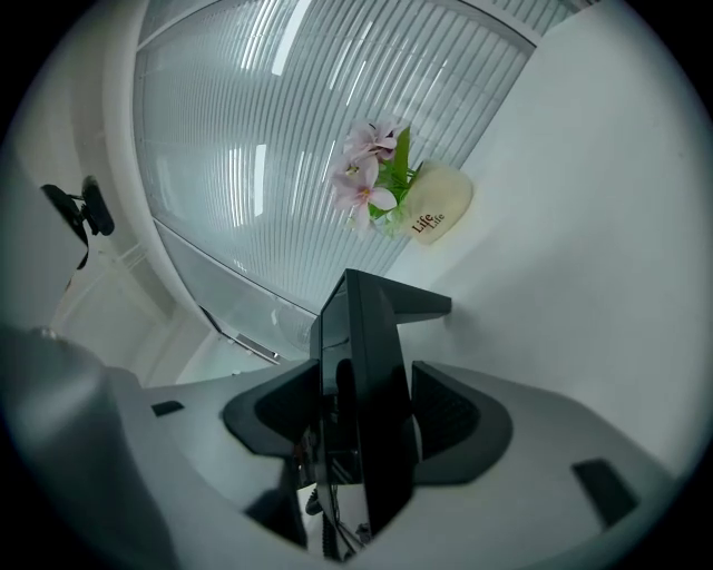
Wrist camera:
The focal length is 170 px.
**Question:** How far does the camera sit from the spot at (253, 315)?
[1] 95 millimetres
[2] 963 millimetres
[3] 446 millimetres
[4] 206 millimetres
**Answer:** 2

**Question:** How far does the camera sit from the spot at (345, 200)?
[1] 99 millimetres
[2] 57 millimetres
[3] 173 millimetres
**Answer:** 3

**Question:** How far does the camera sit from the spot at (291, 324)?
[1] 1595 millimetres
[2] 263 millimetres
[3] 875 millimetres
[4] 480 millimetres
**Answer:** 3

